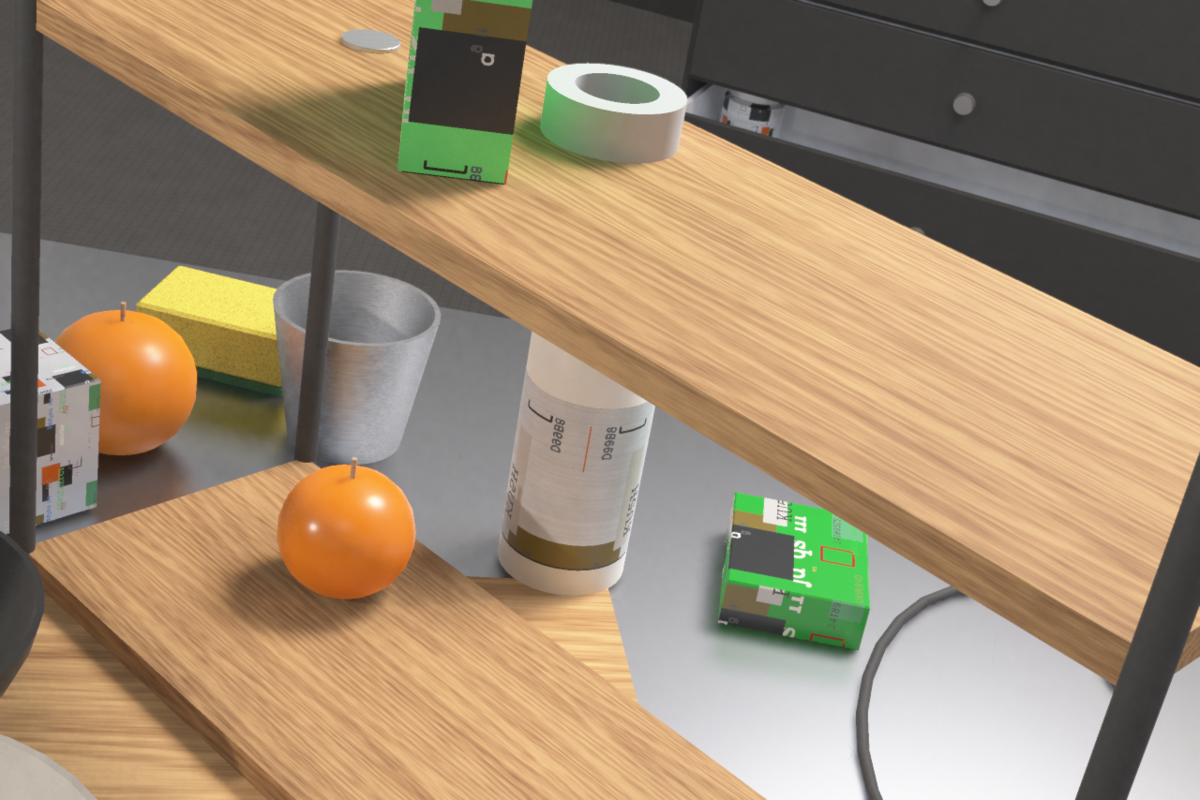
Is the spot at pixel (307, 201) nearer to the camera than the cup at pixel (358, 371), or the other way round? Answer in a sentence.
=> The cup at pixel (358, 371) is closer.
Give the depth of the box at pixel (794, 572) relative to the camera. A rough figure will do. Answer in a sentence.
=> It's 36in away.
Depth to the spot at pixel (203, 291), please. A rough figure will do. Answer in a sentence.
=> I'd estimate 42in.
Could you estimate how far the spot at pixel (535, 737) is from the camera? A rough figure will do. Tell me briefly.
=> About 31in from the camera.
Please verify whether the lens is less than 20in from the sponge at pixel (221, 326). Answer yes or no.
=> no
camera distance: the spot at pixel (643, 498) less than the spot at pixel (398, 167)? Answer yes or no.
=> no
What's the distance from my viewpoint to the spot at pixel (339, 755)? A rough figure will do. Answer in a sentence.
=> The spot at pixel (339, 755) sits about 30in away.
